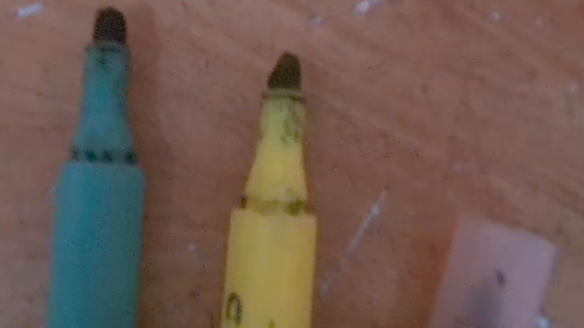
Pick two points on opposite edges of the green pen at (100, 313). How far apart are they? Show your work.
Actual size ≈ 1.5 cm
Edge pixels: (47, 310), (136, 316)
Apparent size = √((136 − 47)² + (316 − 310)²) = 89 px
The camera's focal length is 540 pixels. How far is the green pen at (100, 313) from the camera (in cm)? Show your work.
Distance from the camera = focal length × actual size / apparent size = 540 × 1.5 / 89 = 9.1 cm
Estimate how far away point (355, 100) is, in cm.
10.3
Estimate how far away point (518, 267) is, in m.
0.101
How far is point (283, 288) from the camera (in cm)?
8.9
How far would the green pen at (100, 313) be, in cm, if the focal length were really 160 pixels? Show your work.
Distance from the camera = focal length × actual size / apparent size = 160 × 1.5 / 89 = 2.7 cm
